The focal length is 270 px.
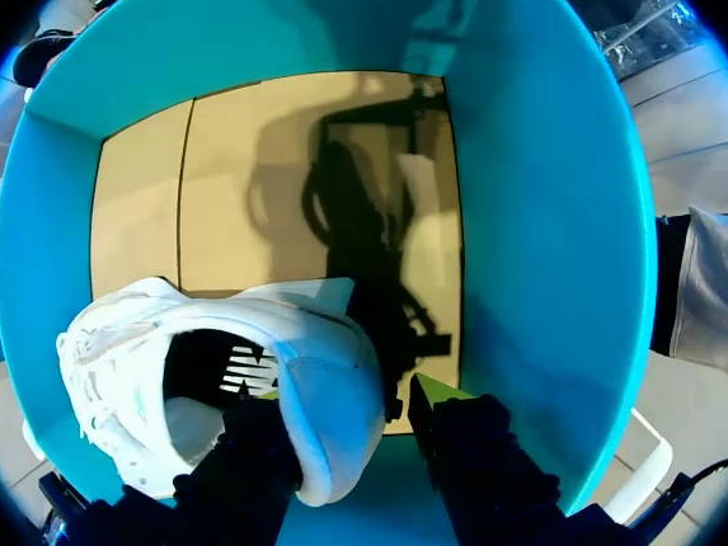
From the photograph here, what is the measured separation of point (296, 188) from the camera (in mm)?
172

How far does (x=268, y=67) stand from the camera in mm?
152

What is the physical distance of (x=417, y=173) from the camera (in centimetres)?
17.3

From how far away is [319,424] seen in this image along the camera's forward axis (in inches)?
2.51

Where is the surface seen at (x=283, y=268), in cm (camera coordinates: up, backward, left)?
(0.3, -17.4, 5.3)

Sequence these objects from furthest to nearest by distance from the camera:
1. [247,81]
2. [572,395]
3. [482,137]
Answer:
[247,81], [482,137], [572,395]

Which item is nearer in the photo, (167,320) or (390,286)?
(167,320)

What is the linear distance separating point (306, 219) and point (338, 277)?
0.145 ft

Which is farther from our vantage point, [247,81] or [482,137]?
[247,81]

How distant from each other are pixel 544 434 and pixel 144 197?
0.312m

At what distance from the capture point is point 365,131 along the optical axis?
0.171 metres

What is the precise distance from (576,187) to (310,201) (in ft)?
0.499

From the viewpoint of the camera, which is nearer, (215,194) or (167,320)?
(167,320)

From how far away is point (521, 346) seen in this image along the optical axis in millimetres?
105

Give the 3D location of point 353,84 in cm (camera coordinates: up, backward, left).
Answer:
(14.4, -16.9, 0.8)

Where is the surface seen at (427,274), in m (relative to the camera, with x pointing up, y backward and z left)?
(-0.001, -0.176, -0.042)

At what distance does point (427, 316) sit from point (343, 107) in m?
0.162

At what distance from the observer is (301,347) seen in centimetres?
8.6

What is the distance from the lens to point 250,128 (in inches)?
6.67

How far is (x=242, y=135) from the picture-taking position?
170mm

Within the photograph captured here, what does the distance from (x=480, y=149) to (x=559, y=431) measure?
0.149 metres

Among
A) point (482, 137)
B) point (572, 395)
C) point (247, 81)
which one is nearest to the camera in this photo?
point (572, 395)

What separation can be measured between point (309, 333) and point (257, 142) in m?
0.152
